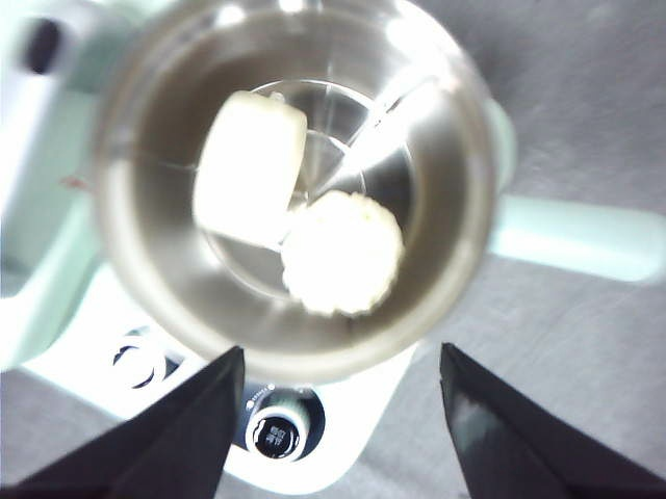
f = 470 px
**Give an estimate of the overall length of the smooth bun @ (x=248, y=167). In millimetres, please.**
60mm end to end.

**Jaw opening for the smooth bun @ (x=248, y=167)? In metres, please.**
Somewhere near 0.039m.

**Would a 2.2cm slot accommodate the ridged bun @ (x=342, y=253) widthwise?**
No.

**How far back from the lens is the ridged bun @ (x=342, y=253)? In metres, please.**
It's about 0.196m away.

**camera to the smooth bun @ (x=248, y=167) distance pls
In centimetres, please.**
About 18.6cm from the camera.

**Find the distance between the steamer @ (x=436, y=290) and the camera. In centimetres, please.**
Roughly 18.1cm.

